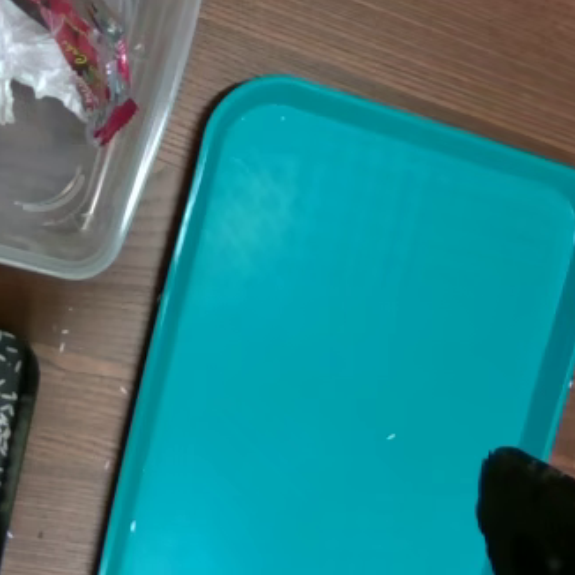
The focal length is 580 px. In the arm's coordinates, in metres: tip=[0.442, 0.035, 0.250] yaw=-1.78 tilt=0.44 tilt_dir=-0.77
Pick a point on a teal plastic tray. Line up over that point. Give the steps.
Teal plastic tray: at (392, 247)
Spot straight below the gripper: (101, 283)
Error right in the picture: about 0.191 m
Error up in the picture: about 0.022 m
Picture right, in the arm's axes = (cos(yaw), sin(yaw)) = (cos(-1.78), sin(-1.78)) = (-0.208, -0.978)
Picture up, in the arm's axes = (-sin(yaw), cos(yaw)) = (0.978, -0.208)
Move = error right * picture right + error up * picture up = 0.191 * (-0.208, -0.978) + 0.022 * (0.978, -0.208) = (-0.018, -0.191) m
Target = tip + move = (0.442, 0.035) + (-0.018, -0.191) = (0.424, -0.156) m
Distance to move = sqrt((-0.018)^2 + (-0.191)^2) = 0.192 m
Lined up to begin with (within 0.02 m)? 0.192 >= 0.02, so no
